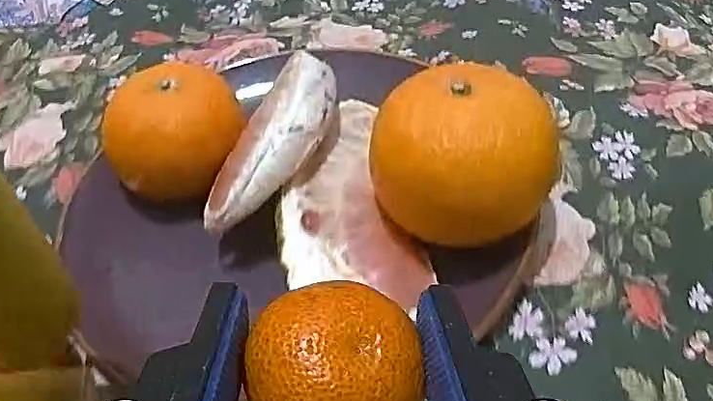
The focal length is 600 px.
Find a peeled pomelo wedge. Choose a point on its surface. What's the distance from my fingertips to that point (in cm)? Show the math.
Where the fingertips would meet: pixel (330, 324), depth ≈ 12.9 cm
Peeled pomelo wedge: pixel (293, 117), depth ≈ 22.3 cm
Forward = object depth - fingertip depth = 22.3 - 12.9 = 9.4 cm
Right of the fingertips ≈ -1.3 cm
Down from the fingertips ≈ -5.2 cm
Distance = sqrt(forward^2 + right^2 + down^2) = sqrt(9.4^2 + (-1.3)^2 + (-5.2)^2) = 10.8 cm
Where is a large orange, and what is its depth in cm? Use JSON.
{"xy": [330, 365], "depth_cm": 9.9}
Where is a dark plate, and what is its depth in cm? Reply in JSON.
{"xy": [142, 266], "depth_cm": 23.4}
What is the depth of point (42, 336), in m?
0.14
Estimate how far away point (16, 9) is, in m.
0.88
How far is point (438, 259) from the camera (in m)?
0.21
